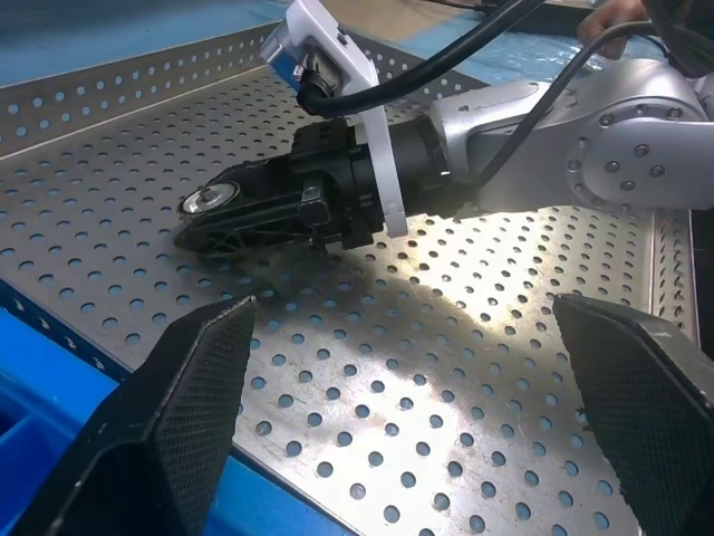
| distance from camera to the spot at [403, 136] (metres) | 0.21 |
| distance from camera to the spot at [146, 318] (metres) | 0.22 |
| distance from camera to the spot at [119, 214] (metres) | 0.27 |
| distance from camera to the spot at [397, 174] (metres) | 0.21 |
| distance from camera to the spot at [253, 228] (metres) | 0.22 |
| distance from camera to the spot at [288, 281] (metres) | 0.25 |
